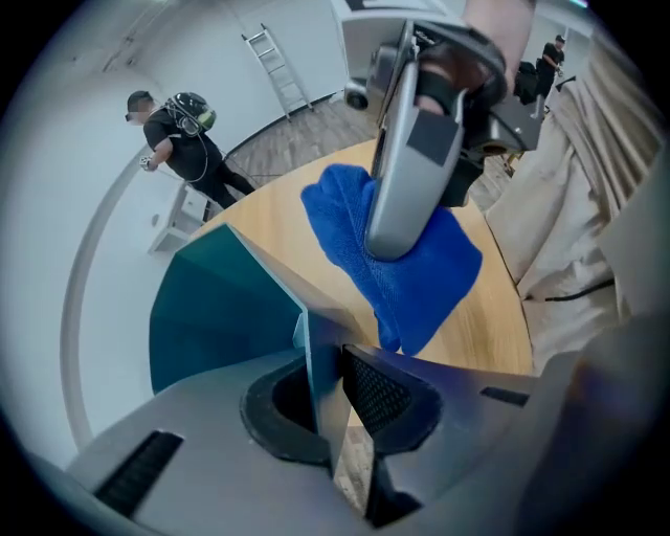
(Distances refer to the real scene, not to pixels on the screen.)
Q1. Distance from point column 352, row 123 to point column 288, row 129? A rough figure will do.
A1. I'd say 132 cm.

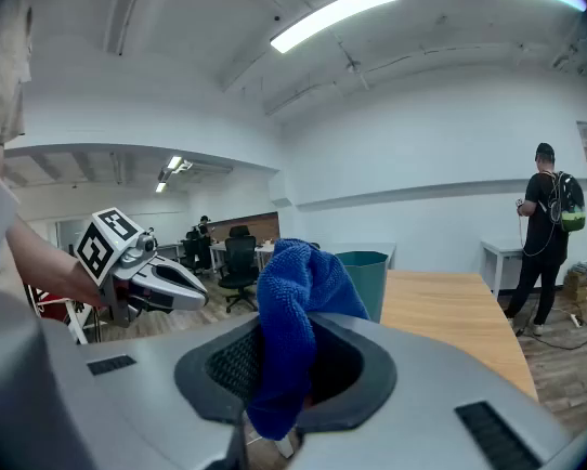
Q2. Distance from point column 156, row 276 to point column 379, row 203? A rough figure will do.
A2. I'd say 260 cm.

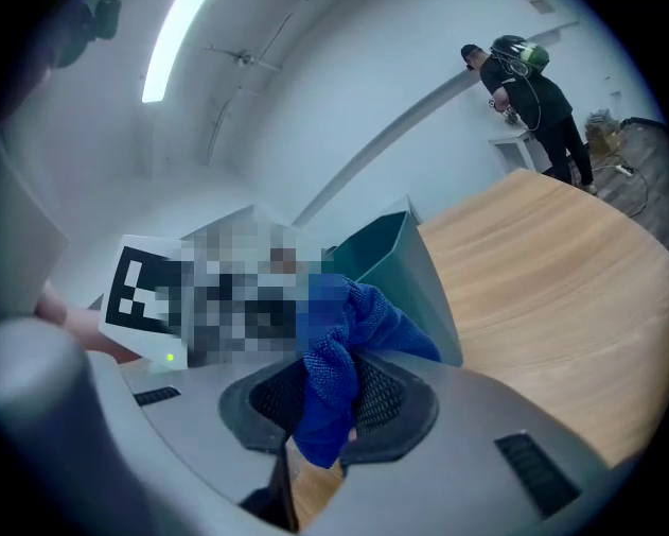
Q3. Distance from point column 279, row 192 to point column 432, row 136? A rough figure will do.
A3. I'd say 220 cm.

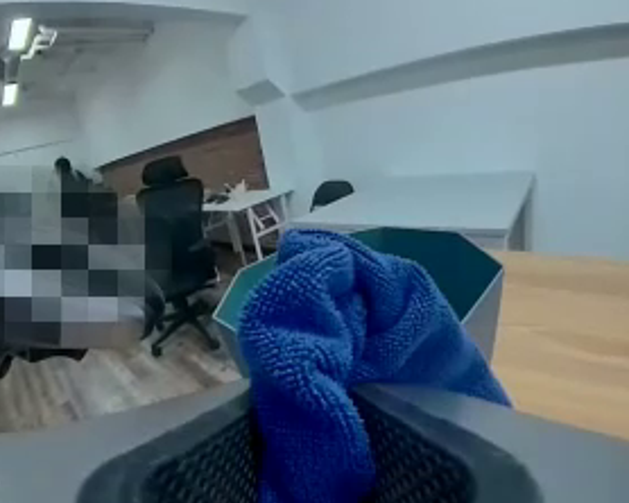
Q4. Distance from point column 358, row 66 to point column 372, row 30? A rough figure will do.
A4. I'd say 26 cm.

